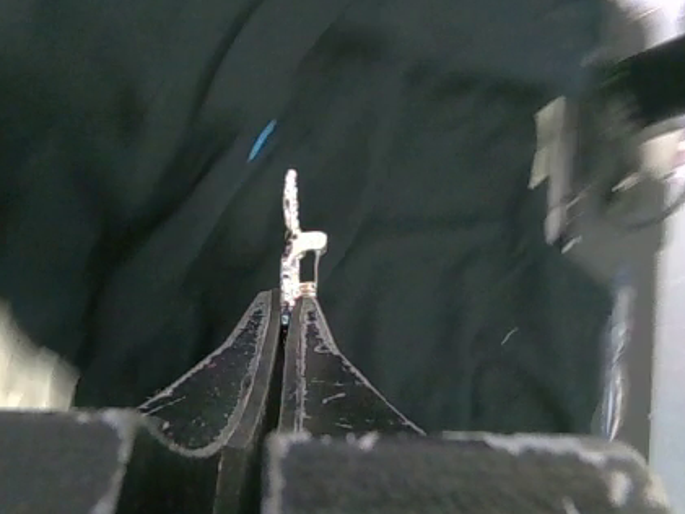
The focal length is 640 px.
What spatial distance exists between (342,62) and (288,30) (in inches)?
1.63

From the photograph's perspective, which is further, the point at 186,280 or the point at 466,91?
the point at 466,91

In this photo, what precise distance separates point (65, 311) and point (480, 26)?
1.129 ft

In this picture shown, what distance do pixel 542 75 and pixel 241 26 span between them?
0.769 feet

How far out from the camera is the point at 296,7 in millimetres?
374

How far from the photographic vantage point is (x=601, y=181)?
0.53 metres

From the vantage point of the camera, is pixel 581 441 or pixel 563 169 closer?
pixel 581 441

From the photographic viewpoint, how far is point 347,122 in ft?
1.26

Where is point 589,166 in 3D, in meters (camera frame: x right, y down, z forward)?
(0.203, -0.075, 0.529)

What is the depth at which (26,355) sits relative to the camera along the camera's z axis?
11.26 inches

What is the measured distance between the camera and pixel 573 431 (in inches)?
17.55

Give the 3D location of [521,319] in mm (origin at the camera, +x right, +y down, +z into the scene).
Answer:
(122, 42, 441)

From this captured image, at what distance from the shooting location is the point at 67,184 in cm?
28.5

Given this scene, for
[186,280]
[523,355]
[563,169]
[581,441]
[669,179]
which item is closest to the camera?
[581,441]

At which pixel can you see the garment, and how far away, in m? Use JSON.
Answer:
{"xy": [417, 85], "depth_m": 0.433}

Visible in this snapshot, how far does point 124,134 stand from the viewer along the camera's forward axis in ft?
0.99

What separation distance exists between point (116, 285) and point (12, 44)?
12.3cm

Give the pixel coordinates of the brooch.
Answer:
(298, 236)

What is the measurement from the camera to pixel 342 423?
0.08m
